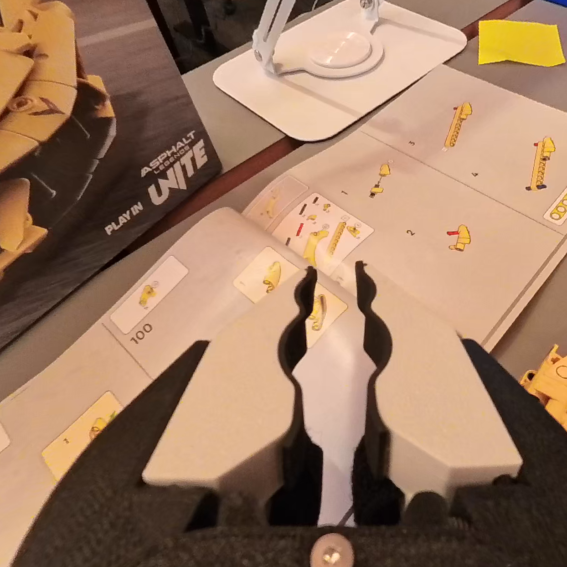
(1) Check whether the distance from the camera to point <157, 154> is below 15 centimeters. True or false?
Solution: false
